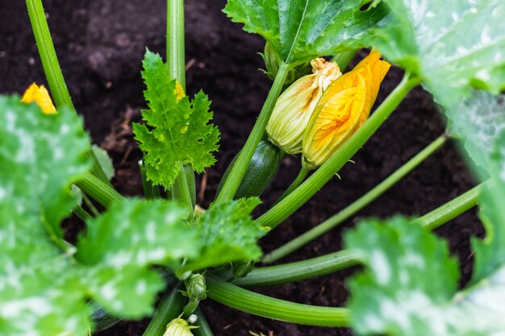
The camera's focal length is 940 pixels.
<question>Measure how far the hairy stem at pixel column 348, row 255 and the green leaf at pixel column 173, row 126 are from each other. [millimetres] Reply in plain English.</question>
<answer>The Euclidean distance from the hairy stem at pixel column 348, row 255 to the green leaf at pixel column 173, row 126 measures 209 mm.</answer>
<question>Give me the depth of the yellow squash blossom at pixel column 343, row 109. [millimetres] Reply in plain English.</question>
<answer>Along the camera's viewing axis, the yellow squash blossom at pixel column 343, row 109 is 818 mm out.</answer>
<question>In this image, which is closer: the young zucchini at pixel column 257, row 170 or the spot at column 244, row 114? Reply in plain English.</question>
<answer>Of the young zucchini at pixel column 257, row 170 and the spot at column 244, row 114, the camera is closer to the young zucchini at pixel column 257, row 170.</answer>
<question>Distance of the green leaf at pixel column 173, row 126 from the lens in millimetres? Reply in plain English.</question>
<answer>The image puts the green leaf at pixel column 173, row 126 at a depth of 784 mm.</answer>
